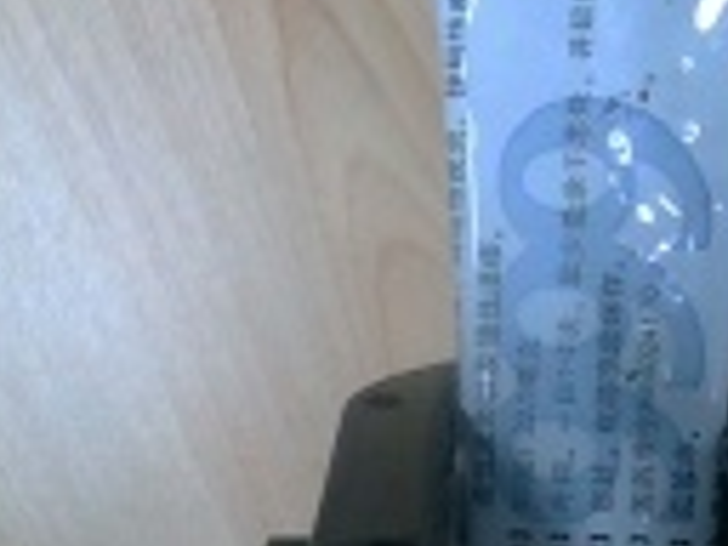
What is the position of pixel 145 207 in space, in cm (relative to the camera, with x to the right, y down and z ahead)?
(-3.6, -1.0, 21.1)

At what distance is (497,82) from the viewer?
84 millimetres

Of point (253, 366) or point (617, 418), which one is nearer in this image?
point (617, 418)

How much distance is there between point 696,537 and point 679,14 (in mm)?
37

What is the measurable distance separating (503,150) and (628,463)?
0.024 m

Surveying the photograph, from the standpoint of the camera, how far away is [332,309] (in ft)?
0.702

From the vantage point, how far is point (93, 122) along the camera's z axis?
8.18 inches

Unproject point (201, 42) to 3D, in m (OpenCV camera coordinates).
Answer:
(-0.025, -0.036, 0.205)

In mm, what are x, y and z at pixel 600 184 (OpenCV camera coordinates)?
(16, -6, 84)

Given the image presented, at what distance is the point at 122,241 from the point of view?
0.212 meters

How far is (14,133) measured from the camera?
8.19 inches

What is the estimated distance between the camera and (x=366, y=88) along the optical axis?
20.7 cm

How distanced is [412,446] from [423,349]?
0.124 metres

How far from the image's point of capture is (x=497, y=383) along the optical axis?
0.088 m

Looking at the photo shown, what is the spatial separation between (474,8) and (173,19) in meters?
0.128

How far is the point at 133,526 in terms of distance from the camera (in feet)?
0.727

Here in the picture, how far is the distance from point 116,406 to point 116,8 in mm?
66

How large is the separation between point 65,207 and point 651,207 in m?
0.144

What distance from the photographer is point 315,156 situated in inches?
8.23
